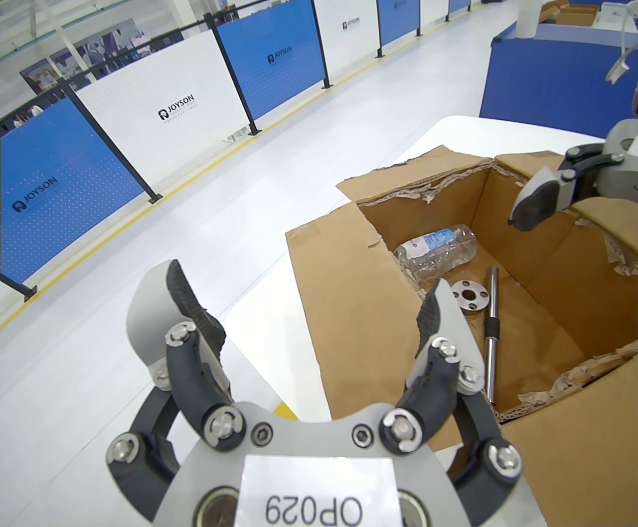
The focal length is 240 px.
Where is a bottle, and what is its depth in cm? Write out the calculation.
Location: (430, 255)
Edges: (430, 233), (445, 272)
Span in the image = sqrt((445 - 430)**2 + (272 - 233)**2) = 42 px
True span ~ 7.0 cm
Distance = focal length * true span / span in the image = 240 * 7.0 / 42 = 40.0 cm
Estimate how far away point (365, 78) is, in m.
3.081
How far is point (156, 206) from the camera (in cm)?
228.2
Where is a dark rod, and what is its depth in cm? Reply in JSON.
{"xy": [209, 19], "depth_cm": 204.2}
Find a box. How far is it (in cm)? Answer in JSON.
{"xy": [568, 297], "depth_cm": 29.6}
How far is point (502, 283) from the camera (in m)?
0.386
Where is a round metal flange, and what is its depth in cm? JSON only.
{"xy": [472, 297], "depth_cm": 38.1}
